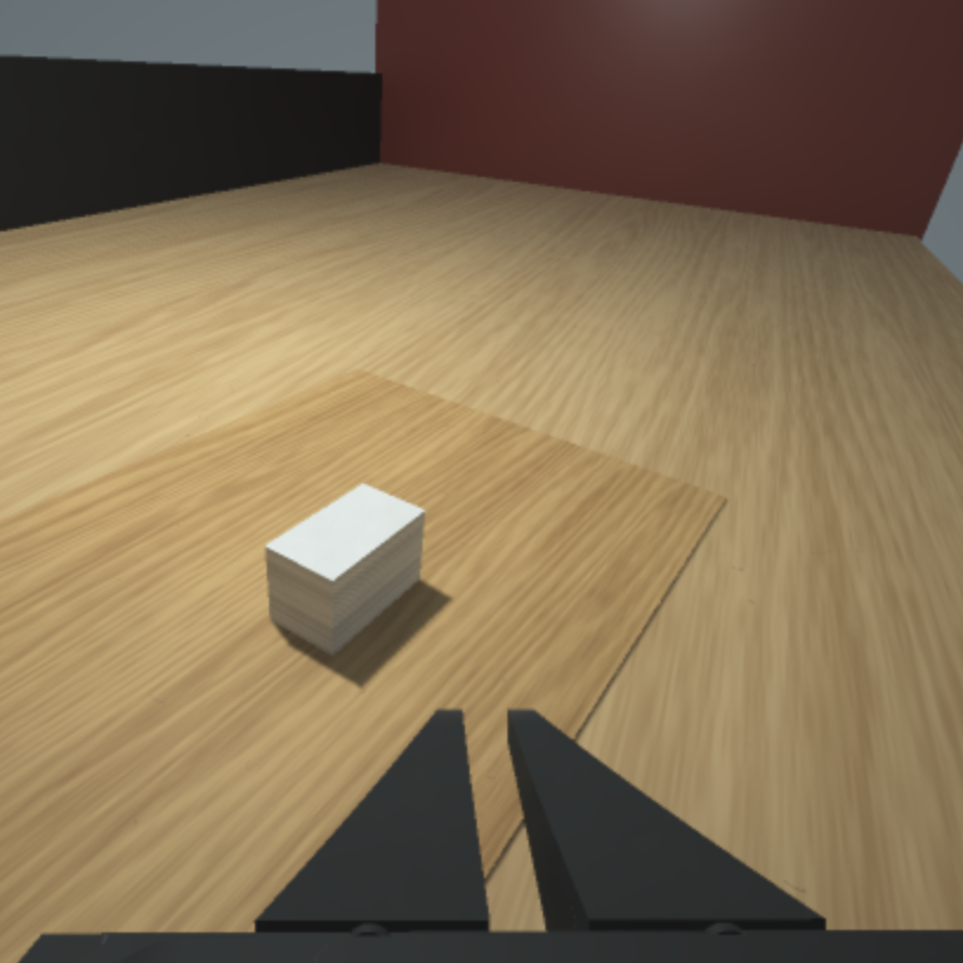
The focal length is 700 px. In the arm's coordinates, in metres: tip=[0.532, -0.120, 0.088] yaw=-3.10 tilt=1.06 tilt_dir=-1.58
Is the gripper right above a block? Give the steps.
Block: at (343, 565)
Going straight down, the gripper lands at: (452, 926)
Error right in the image ~ -0.045 m
Error up in the image ~ 0.116 m
Image right, in the arm's axes = (cos(yaw), sin(yaw)) = (cos(-3.10), sin(-3.10)) = (-0.999, -0.042)
Image up, in the arm's axes = (-sin(yaw), cos(yaw)) = (0.042, -0.999)
Move = error right * image right + error up * image up = -0.045 * (-0.999, -0.042) + 0.116 * (0.042, -0.999) = (0.050, -0.114) m
Target = tip + move = (0.532, -0.120) + (0.050, -0.114) = (0.582, -0.234) m
Length of the move = sqrt(0.050**2 + (-0.114)**2) = 0.124 m
Lined up (within 0.02 m)? 0.124 >= 0.02, so no
